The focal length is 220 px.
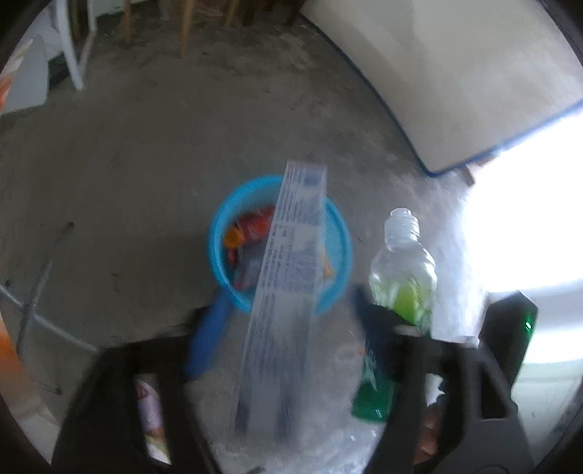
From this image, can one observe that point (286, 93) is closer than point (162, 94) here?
No

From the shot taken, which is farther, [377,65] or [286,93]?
[377,65]

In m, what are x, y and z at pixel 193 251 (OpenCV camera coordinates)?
(-0.241, 0.048, 0.504)

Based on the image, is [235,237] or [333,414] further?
[333,414]

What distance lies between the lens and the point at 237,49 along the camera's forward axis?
702 millimetres

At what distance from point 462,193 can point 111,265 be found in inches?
69.86

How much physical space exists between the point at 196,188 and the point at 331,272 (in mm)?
398

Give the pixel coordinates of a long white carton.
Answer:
(288,277)

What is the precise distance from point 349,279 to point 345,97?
0.787 m

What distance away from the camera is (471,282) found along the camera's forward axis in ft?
3.325

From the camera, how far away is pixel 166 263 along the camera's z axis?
1.549 feet

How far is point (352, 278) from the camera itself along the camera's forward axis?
66.3 centimetres

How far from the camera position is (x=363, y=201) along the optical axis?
0.748 m

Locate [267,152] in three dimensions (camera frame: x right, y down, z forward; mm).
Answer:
(-78, -238, 642)

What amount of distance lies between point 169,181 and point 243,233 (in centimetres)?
28.4

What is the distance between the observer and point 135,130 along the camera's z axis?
493mm

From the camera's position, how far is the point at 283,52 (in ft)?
2.612

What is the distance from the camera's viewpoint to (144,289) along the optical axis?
43.5 centimetres

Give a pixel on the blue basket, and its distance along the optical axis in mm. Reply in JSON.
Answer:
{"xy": [339, 233], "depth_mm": 422}
